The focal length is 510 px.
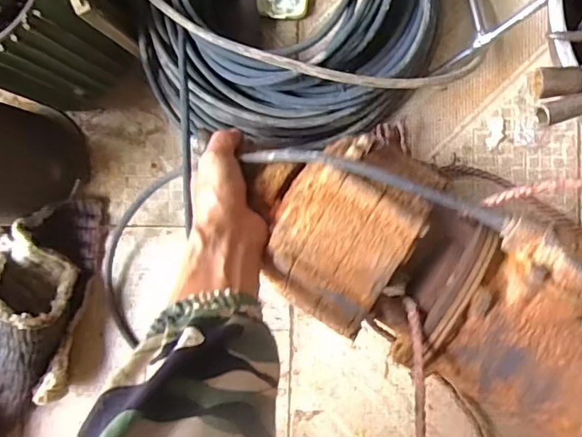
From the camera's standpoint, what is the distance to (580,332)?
37.9cm

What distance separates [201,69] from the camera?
52.1 centimetres

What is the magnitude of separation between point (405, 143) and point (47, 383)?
0.454 meters

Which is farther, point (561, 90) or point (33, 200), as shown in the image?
point (33, 200)

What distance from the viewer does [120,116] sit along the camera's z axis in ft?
2.028

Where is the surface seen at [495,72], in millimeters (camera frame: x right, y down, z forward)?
(224, -159, 530)

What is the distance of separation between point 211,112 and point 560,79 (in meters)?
0.336

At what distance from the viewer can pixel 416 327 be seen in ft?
1.292

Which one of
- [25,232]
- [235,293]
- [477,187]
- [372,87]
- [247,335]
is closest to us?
[247,335]

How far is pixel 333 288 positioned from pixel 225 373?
4.61 inches

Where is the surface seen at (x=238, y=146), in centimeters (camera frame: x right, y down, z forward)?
(-4.7, -6.7, 48.2)

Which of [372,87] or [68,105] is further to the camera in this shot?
[68,105]

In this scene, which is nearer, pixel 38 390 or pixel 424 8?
pixel 424 8

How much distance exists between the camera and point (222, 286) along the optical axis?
0.387 meters

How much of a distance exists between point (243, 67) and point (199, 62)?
0.174 ft

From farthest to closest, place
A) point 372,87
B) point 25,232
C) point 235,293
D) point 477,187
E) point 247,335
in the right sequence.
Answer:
point 25,232 > point 477,187 > point 372,87 > point 235,293 > point 247,335

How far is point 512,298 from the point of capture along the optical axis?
1.258ft

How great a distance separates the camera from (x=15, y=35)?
18.12 inches

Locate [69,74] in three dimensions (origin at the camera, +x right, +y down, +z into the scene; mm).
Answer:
(-225, -149, 553)

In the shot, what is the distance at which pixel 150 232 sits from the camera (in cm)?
61.2

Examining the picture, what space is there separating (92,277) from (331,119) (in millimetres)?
331

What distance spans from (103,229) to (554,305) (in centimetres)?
48.2

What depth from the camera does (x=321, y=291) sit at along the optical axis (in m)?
0.416
